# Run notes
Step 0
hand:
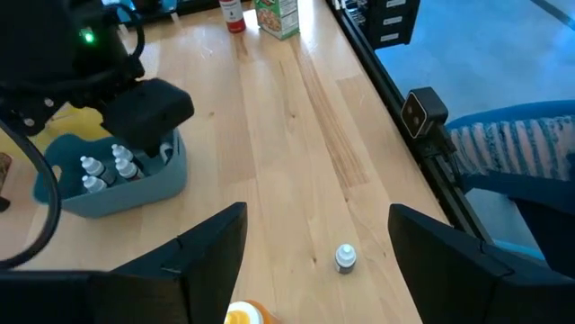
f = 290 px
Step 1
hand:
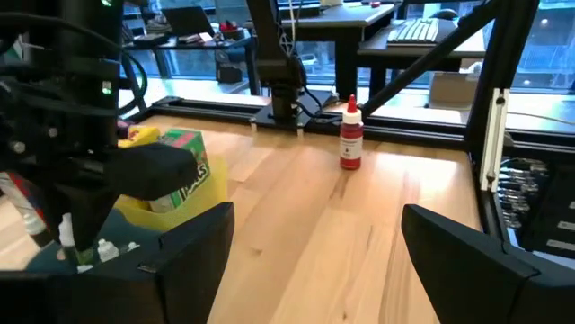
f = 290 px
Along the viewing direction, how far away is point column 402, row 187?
16.9 inches

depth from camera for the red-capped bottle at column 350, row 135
17.6 inches

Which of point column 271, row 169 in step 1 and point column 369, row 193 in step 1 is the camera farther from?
point column 271, row 169 in step 1

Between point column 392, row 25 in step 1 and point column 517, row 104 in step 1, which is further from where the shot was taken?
point column 517, row 104 in step 1

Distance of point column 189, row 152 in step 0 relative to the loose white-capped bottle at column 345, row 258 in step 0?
9.8 inches

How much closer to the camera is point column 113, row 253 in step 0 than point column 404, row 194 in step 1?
3.8 inches

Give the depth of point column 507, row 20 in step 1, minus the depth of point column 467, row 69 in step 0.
-48.5 inches

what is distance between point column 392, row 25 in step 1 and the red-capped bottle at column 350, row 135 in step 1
36.0 inches

